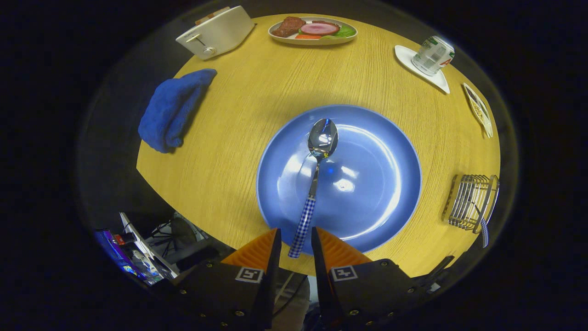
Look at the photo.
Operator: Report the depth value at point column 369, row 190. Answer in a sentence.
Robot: In this image, the depth of point column 369, row 190 is roughly 0.174 metres.
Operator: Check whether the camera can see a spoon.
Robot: yes
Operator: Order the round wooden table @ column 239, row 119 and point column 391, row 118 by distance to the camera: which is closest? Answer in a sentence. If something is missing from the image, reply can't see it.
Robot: Depth-wise, of the round wooden table @ column 239, row 119 and point column 391, row 118, the nearer is point column 391, row 118.
